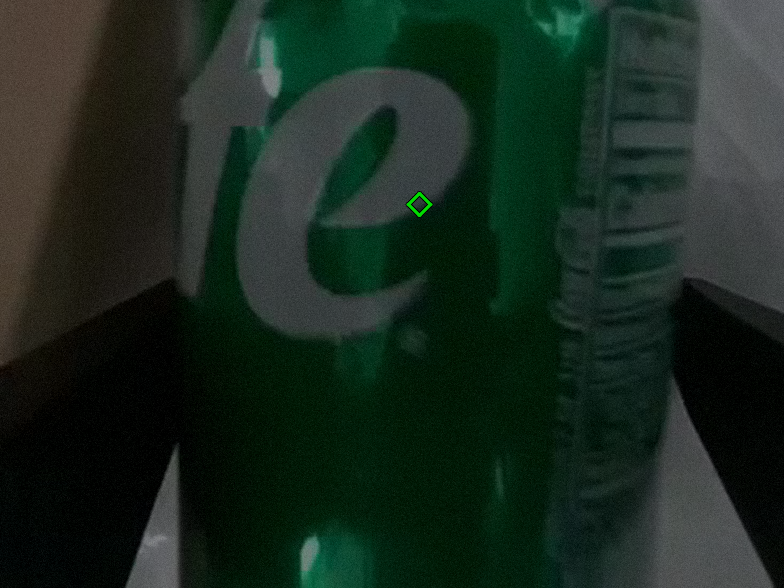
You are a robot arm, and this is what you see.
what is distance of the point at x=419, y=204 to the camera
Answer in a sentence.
The camera's distance to the point at x=419, y=204 comes out to 3 inches.
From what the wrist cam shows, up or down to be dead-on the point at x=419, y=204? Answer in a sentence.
To line up on the point at x=419, y=204, the camera view shows the gripper should go up.
